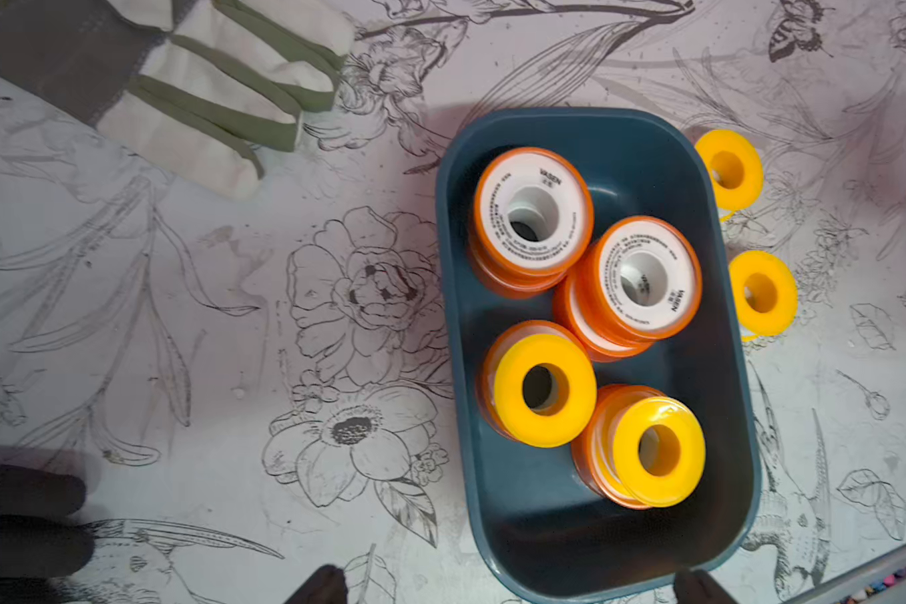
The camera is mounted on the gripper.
**Trimming the picture strip by strip from its bottom, does the small all-yellow tape spool seen at (658,440) survive longer than the orange white-faced spool seen at (533,206)?**
no

**Sweeping right in the camera image, does the gripper travel away from or toward the yellow spool seen at (765,289)?**
toward

**To find the yellow spool seen at (765,289) in the image after spotting the orange white-faced spool seen at (533,206), should I look left or right?**
right

**Taking min over x of the image's centre point and the small all-yellow tape spool seen at (658,440), which would be picked, the object or the centre?**
the centre

**Viewing this photo on a small screen that starts at the top and scrolls down, which of the orange white-faced spool seen at (533,206) or the small all-yellow tape spool seen at (658,440) comes into view last?**
the small all-yellow tape spool

